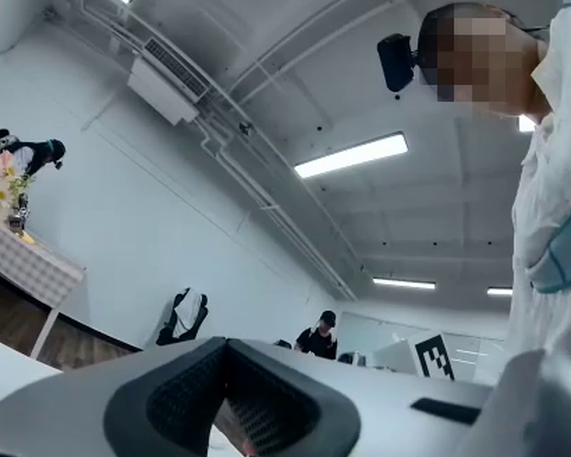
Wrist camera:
i need the depth for point 213,318
Measure in m. Leave out the unit. -> 2.8
i need the depth for point 411,225
Measure in m. Leave out the unit. -> 3.9
What's the depth to point 236,49, in m? Leave out the unit. -> 1.9
Give the depth of point 123,163 relative to the camera. Measure in m. Leave out the unit. -> 2.0
